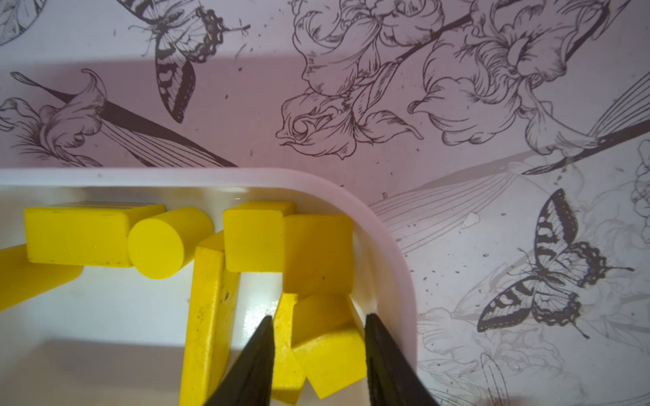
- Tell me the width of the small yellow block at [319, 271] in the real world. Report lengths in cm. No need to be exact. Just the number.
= 3
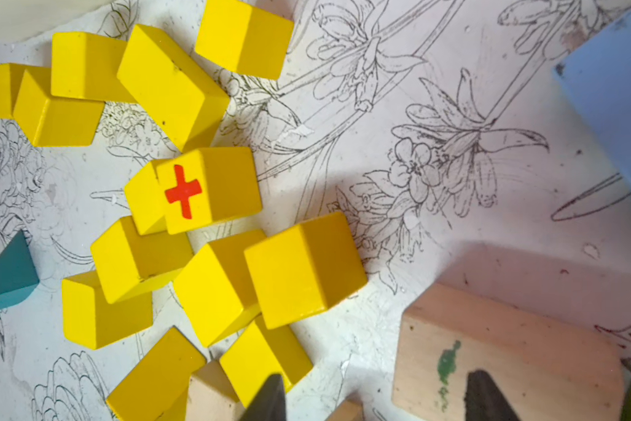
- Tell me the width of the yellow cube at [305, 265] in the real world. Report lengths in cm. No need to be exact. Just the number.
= 4
